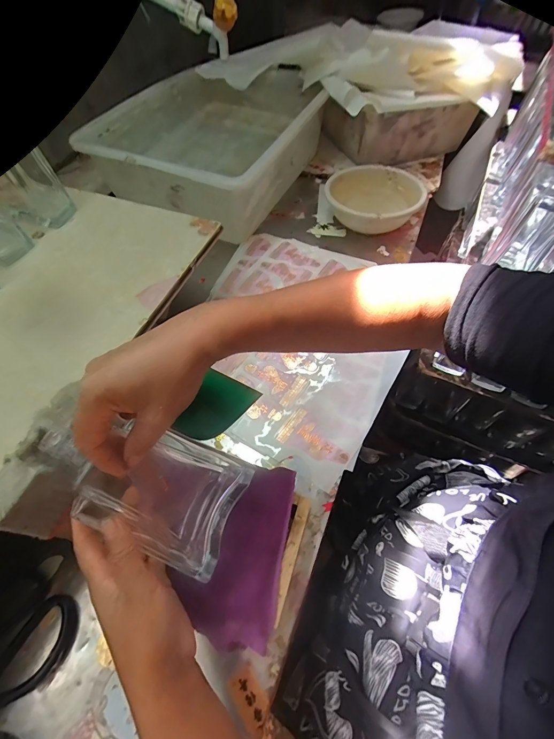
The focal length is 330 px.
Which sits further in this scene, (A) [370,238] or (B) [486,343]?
(A) [370,238]

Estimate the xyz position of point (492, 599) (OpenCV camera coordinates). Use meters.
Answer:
(0.132, 0.141, 0.201)

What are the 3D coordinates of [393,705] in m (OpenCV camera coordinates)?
(0.103, 0.295, 0.287)

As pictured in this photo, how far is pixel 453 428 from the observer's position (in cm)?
76.7

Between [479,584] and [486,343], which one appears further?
[486,343]

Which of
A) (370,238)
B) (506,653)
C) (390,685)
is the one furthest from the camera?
(370,238)

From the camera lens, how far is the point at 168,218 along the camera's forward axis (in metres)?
0.491

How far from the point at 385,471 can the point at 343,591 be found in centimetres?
17.1

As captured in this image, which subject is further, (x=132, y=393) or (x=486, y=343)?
(x=486, y=343)

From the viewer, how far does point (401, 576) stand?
0.322 meters

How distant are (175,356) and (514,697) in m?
0.267

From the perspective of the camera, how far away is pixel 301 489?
15.93 inches

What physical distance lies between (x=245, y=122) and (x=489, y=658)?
0.972 m

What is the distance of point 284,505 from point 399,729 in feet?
0.657

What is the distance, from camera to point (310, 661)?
392mm

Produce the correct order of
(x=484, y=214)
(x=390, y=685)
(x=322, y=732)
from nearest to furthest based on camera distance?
(x=390, y=685) → (x=322, y=732) → (x=484, y=214)

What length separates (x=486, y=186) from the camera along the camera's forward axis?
0.630 meters

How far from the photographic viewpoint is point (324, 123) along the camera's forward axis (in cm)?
86.0

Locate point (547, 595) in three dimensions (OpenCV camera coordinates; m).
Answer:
(0.151, 0.126, 0.183)

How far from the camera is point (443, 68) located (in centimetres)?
61.8

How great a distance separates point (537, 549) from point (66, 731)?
42.7cm

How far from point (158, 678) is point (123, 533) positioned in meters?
0.096

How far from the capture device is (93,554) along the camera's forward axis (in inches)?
10.46
